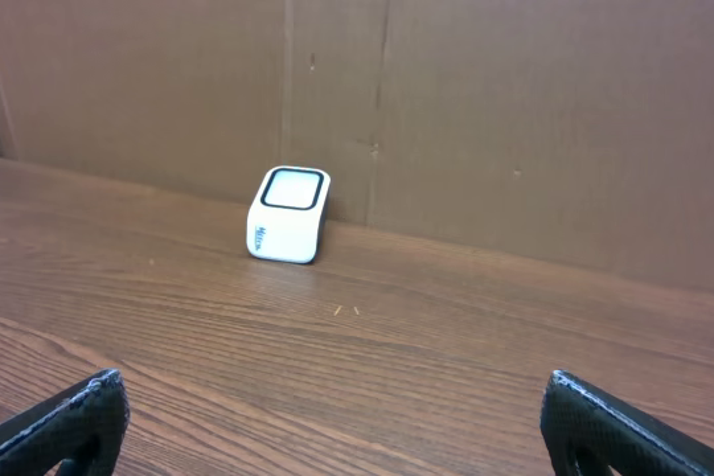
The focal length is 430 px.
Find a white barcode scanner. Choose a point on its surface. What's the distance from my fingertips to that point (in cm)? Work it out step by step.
Where the fingertips would meet: at (330, 393), depth ≈ 9.5 cm
White barcode scanner: at (290, 200), depth ≈ 54.7 cm
Ahead = object depth - fingertip depth = 54.7 - 9.5 = 45.2 cm
Right of the fingertips ≈ -5.3 cm
Down from the fingertips ≈ -8.0 cm
Total distance = √(ahead² + right² + down²) = √(45.2² + (-5.3)² + (-8.0)²) = 46.2 cm
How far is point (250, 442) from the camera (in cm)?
29.9
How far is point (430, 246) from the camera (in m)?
0.607
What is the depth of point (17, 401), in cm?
31.9
